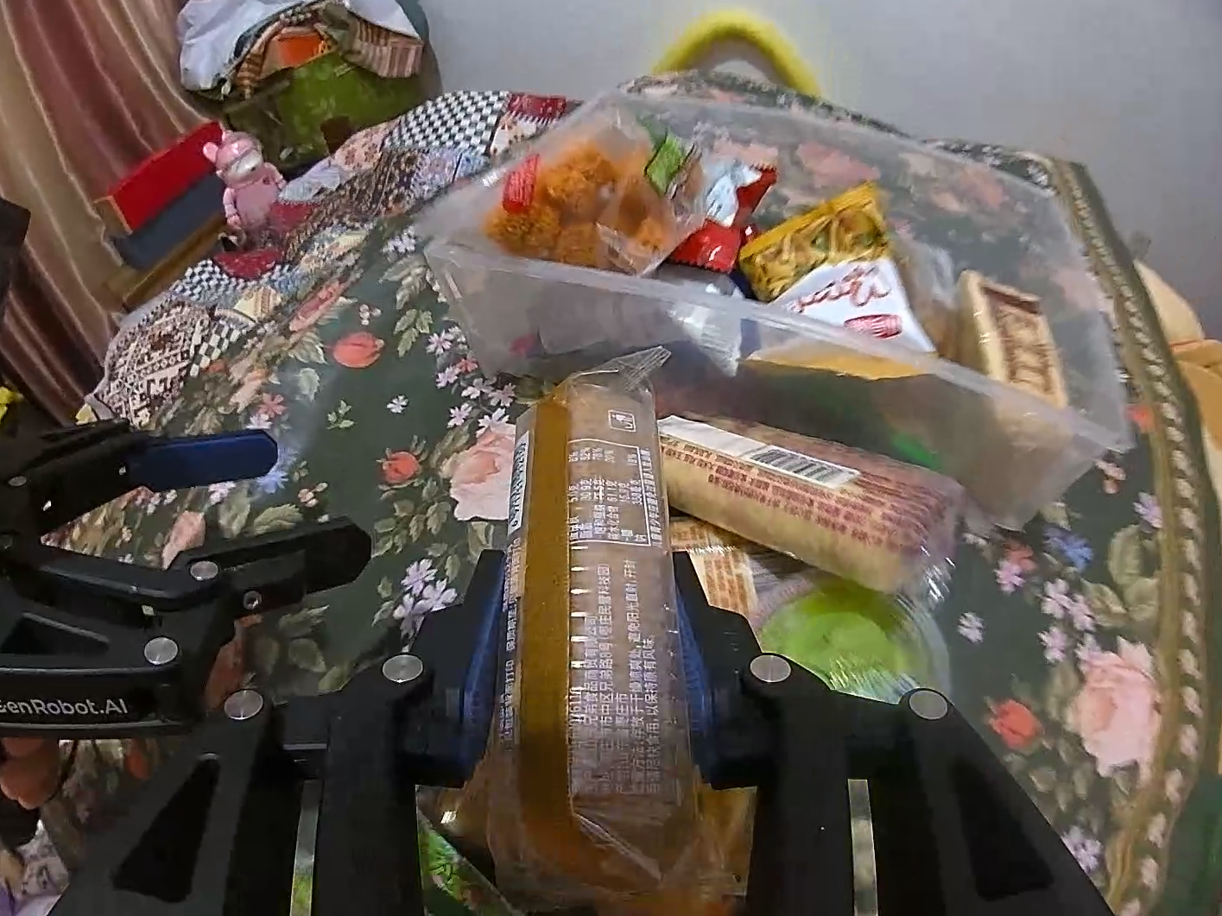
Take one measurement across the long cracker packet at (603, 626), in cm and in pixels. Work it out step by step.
Physical size ≈ 3.1 cm
Endpoints: (506, 633), (676, 622)
Size in the image = √((676 − 506)² + (633 − 622)²) = 170 px
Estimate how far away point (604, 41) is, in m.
1.10
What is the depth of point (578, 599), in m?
0.09
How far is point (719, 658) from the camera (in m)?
0.08
